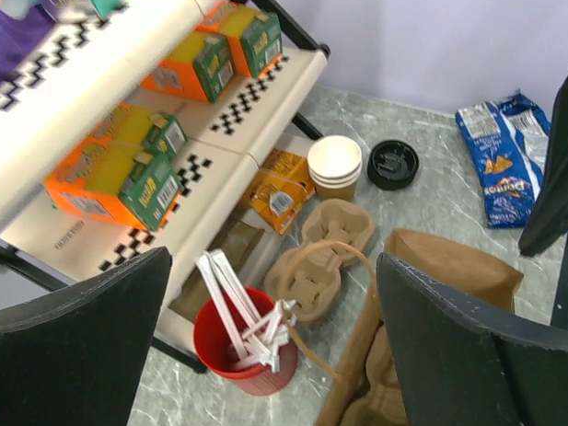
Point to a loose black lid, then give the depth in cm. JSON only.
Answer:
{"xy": [392, 164], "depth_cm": 67.4}

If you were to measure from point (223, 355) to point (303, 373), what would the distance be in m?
0.124

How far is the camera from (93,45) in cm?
27.4

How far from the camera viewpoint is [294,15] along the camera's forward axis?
811mm

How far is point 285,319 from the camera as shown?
36.6 centimetres

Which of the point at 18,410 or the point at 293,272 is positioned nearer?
the point at 18,410

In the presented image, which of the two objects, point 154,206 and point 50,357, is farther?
point 154,206

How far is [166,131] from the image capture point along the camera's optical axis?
0.453m

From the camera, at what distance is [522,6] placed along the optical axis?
0.593m

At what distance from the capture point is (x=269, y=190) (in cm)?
63.3

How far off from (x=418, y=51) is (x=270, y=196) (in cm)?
44.2

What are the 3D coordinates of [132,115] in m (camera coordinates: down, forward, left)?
(-0.126, 0.463, 0.195)

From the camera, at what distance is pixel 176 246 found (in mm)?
405

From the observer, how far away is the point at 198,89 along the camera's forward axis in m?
0.522

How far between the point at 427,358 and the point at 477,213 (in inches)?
23.99

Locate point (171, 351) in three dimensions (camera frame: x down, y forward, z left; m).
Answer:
(0.199, 0.513, 0.161)

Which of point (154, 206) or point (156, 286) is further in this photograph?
point (154, 206)

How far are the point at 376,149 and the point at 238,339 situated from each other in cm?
41.4
